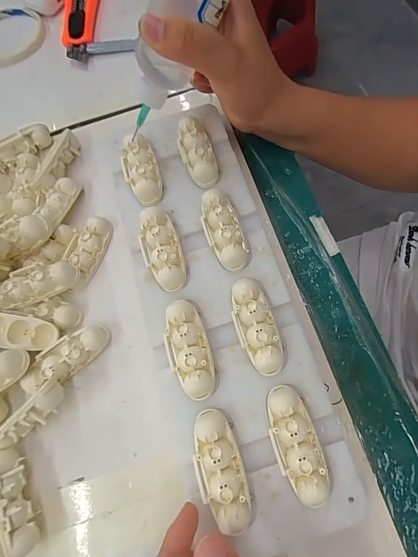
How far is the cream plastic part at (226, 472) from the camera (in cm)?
18.2
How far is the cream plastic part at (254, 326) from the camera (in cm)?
20.7
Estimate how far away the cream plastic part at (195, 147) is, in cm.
25.2
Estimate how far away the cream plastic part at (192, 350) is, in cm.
20.4
